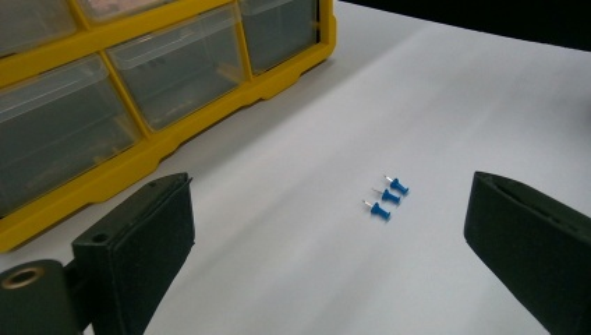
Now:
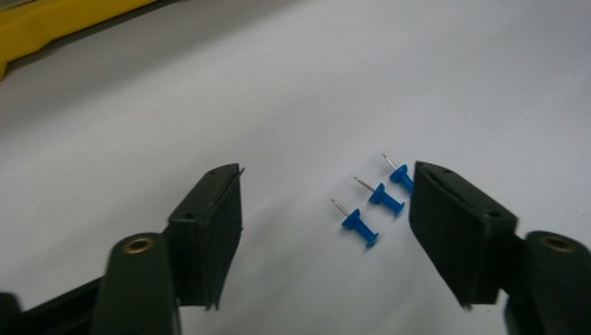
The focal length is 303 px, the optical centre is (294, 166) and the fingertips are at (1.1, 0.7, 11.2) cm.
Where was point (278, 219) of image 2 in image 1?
[336, 215]
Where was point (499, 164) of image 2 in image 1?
[447, 171]
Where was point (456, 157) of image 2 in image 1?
[424, 170]
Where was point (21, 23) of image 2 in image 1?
[171, 136]
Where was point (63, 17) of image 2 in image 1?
[190, 129]
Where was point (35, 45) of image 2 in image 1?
[175, 147]
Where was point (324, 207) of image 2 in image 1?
[359, 205]
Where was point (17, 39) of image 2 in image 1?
[169, 144]
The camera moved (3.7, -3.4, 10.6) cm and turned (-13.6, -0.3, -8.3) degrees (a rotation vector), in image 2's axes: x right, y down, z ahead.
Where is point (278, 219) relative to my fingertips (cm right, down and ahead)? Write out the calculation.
Same point in image 1: (336, 215)
Lens distortion: small
Corrected for the turn = (336, 215) rotated by (13.6, 0.3, 8.3) degrees = (335, 148)
Parallax in y = 148 - 219 = -71 px
Pixels from centre = 148 - 166 = -18 px
Depth = (focal length * move down - pixels from centre * move ahead) / parallax = (303 * (-3.4) - (-18) * 10.6) / (-71) = (-1030.2 - (-190.8)) / (-71) = -839.4 / (-71) = 11.8 cm
Right of the camera = (x - centre x) * depth / focal length = (278 - 294) * 11.8 / 303 = -0.6 cm
Down from the camera = (y - centre y) * depth / focal length = (219 - 166) * 11.8 / 303 = 2.1 cm
Offset = (right, down, depth) - fingertips = (-0.6, 2.1, 11.8) - (1.1, 0.7, 11.2) = (-1.7, 1.4, 0.6) cm
If I closed now, would that point be between the fingertips? maybe
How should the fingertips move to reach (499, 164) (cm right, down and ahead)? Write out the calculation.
Same point in image 1: (447, 171)
Lens distortion: small
Corrected for the turn = (447, 171) rotated by (13.6, 0.3, 8.3) degrees = (454, 121)
Parallax in x = 454 - 499 = -45 px
Pixels from centre = 454 - 294 = 160 px
Depth = (focal length * move right - pixels from centre * move ahead) / parallax = (303 * 3.7 - 160 * 10.6) / (-45) = (1121.1 - 1696) / (-45) = -574.9 / (-45) = 12.8 cm
Right of the camera = (x - centre x) * depth / focal length = (499 - 294) * 12.8 / 303 = 8.7 cm
Down from the camera = (y - centre y) * depth / focal length = (164 - 166) * 12.8 / 303 = -0.1 cm
Offset = (right, down, depth) - fingertips = (8.7, -0.1, 12.8) - (1.1, 0.7, 11.2) = (7.6, -0.8, 1.6) cm
If I closed now, would that point be between the fingertips? no
